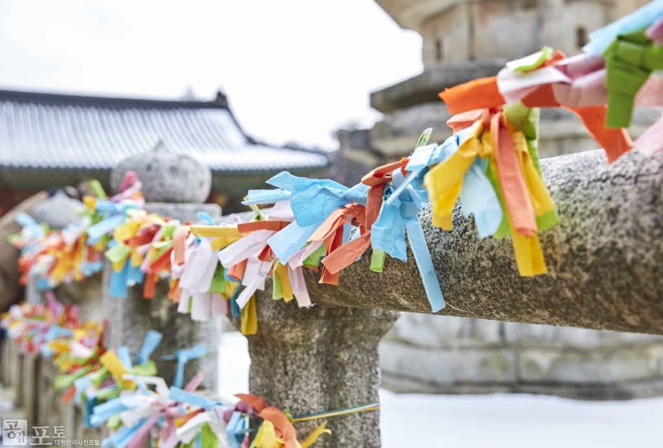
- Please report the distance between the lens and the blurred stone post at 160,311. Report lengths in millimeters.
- I'd say 1598 millimeters.
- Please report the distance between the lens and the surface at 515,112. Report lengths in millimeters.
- I'd say 769 millimeters.
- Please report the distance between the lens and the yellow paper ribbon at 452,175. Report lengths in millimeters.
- I'd say 772 millimeters.
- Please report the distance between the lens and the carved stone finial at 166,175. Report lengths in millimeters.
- I'd say 1600 millimeters.
